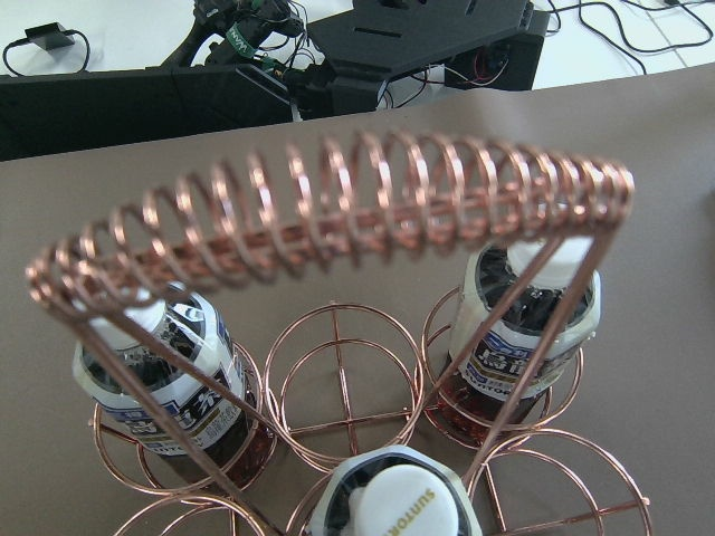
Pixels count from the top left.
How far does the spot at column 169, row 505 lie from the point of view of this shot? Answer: 34.9 cm
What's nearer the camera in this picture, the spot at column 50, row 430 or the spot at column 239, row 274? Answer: the spot at column 239, row 274
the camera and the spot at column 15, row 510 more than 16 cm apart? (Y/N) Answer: Y
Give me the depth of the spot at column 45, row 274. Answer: 8.2 cm
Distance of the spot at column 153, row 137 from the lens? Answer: 56.4 cm
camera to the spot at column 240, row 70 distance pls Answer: 50.8 cm
